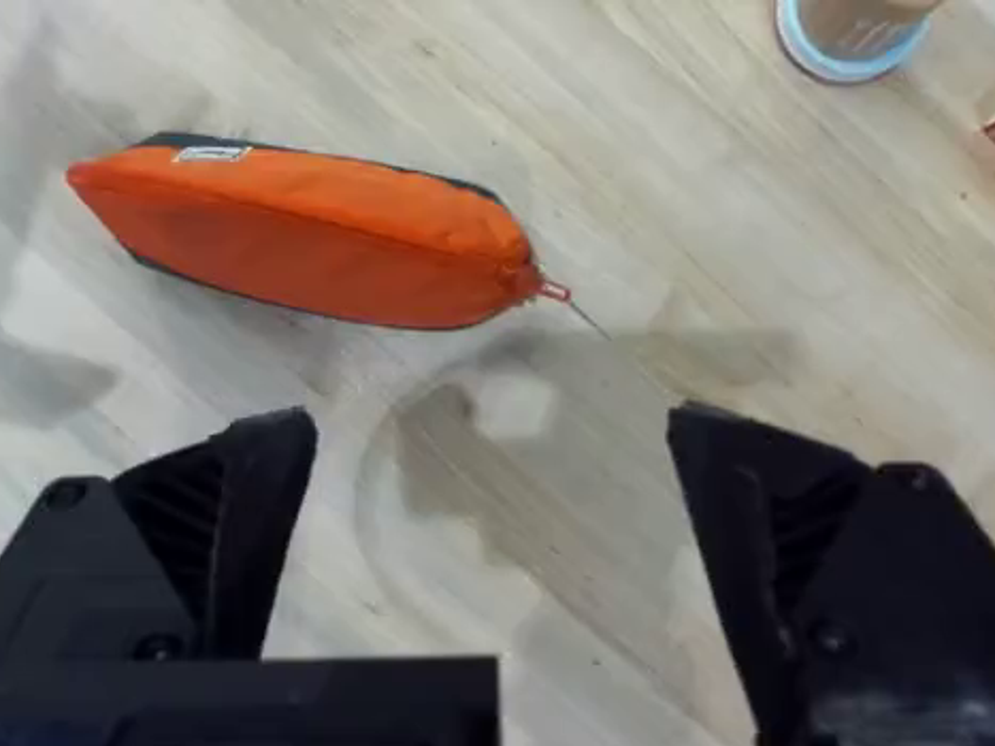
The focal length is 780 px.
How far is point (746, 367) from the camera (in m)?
0.45
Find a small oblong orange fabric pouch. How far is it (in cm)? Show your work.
Position in the image: (341, 237)
Endpoints: (80, 194), (538, 271)
Span in pixels = √((538 − 80)² + (271 − 194)²) = 464 px
Physical span ≈ 23.2 cm
Depth = focal length × physical span ÷ span in pixels = 780 × 23.2 ÷ 464 = 39.0 cm
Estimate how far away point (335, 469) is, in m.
0.45
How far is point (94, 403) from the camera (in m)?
0.46
